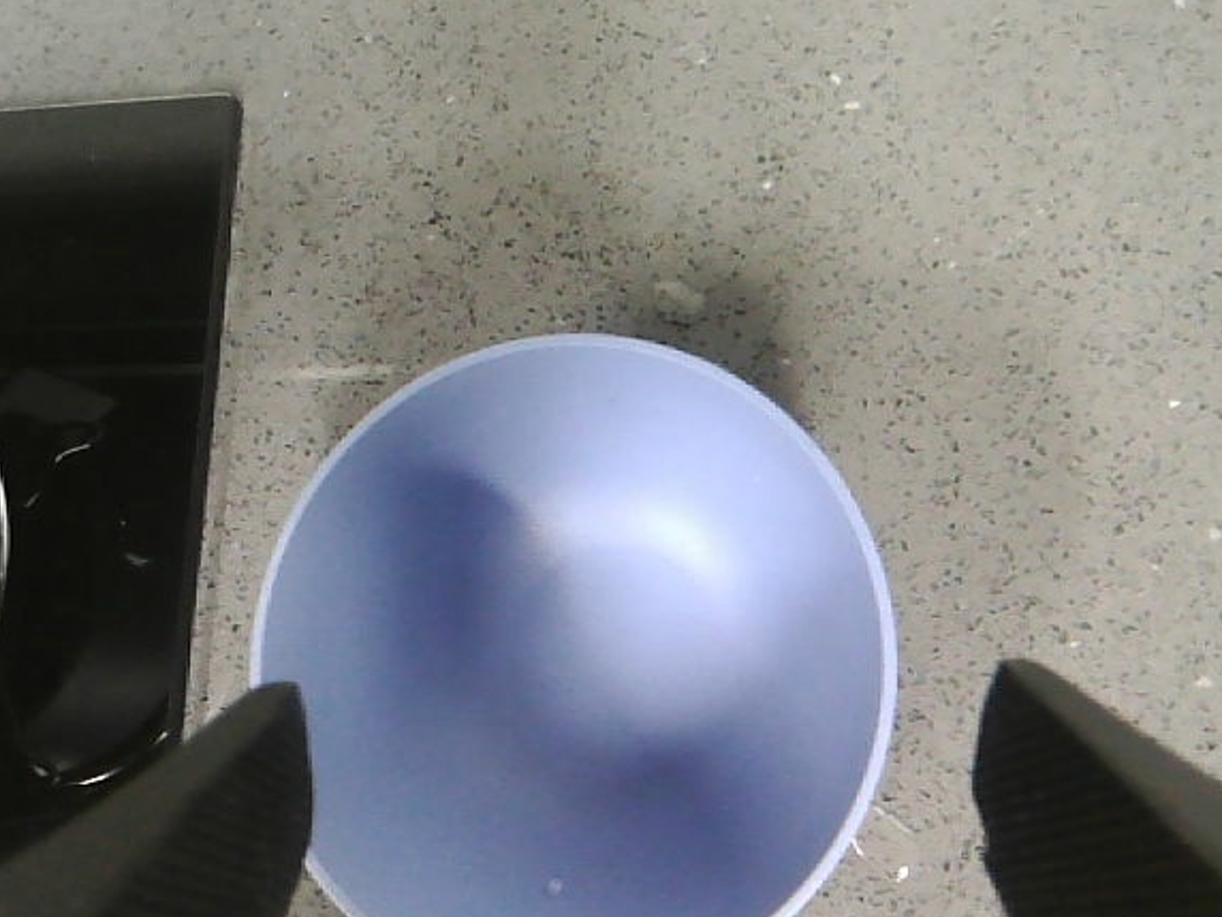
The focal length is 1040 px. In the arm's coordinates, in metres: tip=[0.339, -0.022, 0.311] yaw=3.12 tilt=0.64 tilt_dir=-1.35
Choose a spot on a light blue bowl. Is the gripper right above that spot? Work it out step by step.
Light blue bowl: pixel (573, 614)
Spot straight below the gripper: (765, 744)
Gap right in the image ≈ -0.056 m
Gap up in the image ≈ 0.039 m
Image right, in the arm's axes = (cos(yaw), sin(yaw)) = (cos(3.12), sin(3.12)) = (-1.000, 0.022)
Image up, in the arm's axes = (-sin(yaw), cos(yaw)) = (-0.022, -1.000)
Move = gap right · image right + gap up · image up = -0.056 · (-1.000, 0.022) + 0.039 · (-0.022, -1.000) = (0.055, -0.040) m
Target = tip + move = (0.339, -0.022) + (0.055, -0.040) = (0.394, -0.062) m
Length of the move = √(0.055² + (-0.040)²) = 0.068 m
Lined up (within 0.02 m)? 0.068 ≥ 0.02, so no
